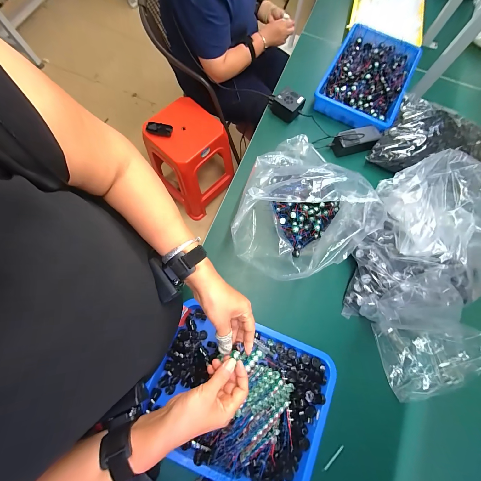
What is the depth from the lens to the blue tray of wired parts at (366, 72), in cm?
71.7
